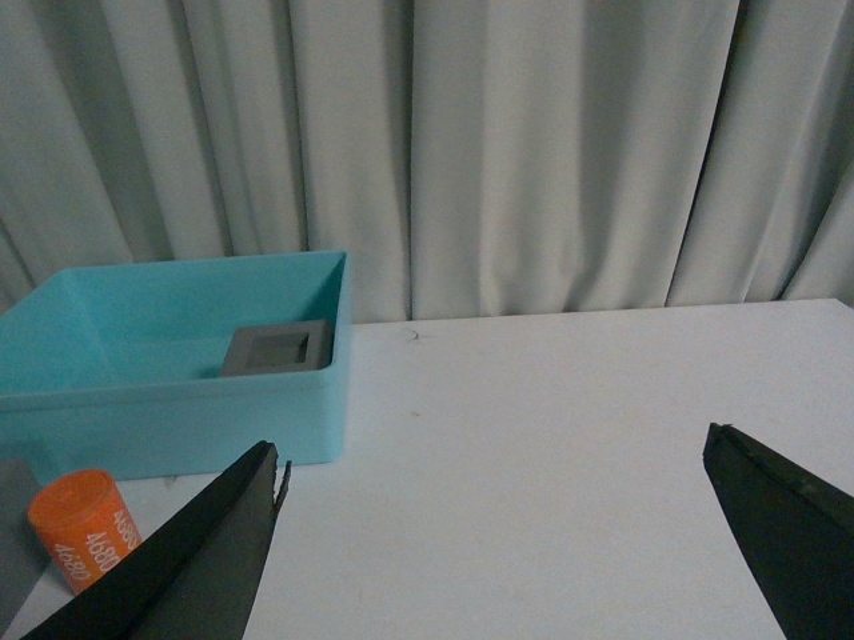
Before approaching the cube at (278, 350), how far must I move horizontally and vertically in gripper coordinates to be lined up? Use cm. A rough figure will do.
The alignment correction needed for the cube at (278, 350) in gripper coordinates is 14 centimeters to the left and 19 centimeters down.
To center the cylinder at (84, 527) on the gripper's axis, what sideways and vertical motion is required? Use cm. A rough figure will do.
The gripper should go 22 centimeters to the left and 20 centimeters down.
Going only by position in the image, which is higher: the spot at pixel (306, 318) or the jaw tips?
In the image, the spot at pixel (306, 318) appears higher than the jaw tips.
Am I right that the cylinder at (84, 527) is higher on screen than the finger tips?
No.
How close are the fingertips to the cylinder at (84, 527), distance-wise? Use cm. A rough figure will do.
I estimate 33 centimeters.
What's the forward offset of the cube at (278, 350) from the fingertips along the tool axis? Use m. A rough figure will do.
I'd say 0.33 meters.
